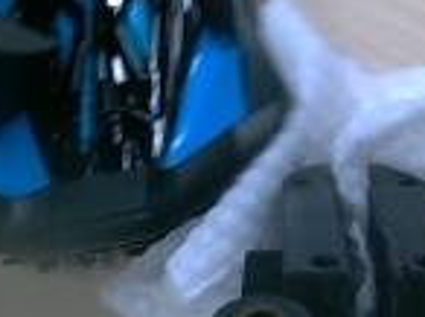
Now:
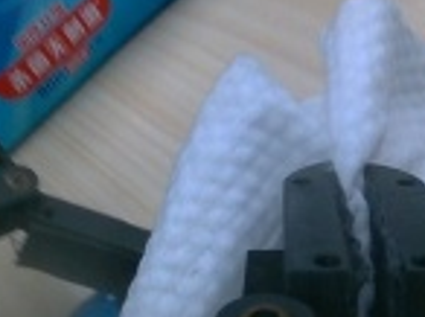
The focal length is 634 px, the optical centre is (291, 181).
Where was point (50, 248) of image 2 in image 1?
moved
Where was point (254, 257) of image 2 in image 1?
on the gripper
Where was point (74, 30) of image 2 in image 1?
out of view
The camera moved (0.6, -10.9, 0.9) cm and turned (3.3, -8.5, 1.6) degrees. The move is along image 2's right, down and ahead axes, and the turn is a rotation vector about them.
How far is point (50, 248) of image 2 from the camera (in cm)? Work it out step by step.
Match in image 1: it moved, so can't triangulate
Depth ≈ 15.5 cm
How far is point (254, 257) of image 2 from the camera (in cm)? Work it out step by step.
Match in image 1: it moves with the camera, so can't triangulate
Depth ≈ 8.6 cm
